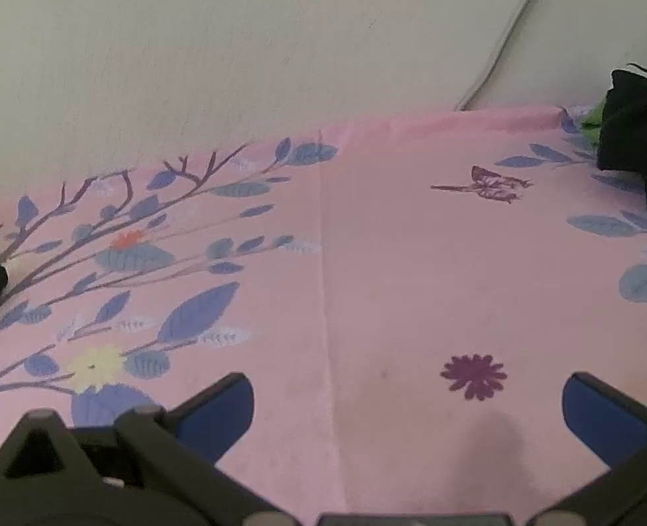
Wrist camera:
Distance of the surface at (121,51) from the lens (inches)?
~14.5 in.
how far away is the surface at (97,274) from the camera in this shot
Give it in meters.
~0.291 m.
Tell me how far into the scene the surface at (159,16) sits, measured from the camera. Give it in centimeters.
~35.7 cm.
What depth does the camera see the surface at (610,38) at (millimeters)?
~389 mm.
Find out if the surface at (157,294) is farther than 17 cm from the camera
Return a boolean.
True
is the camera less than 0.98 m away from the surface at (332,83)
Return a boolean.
True
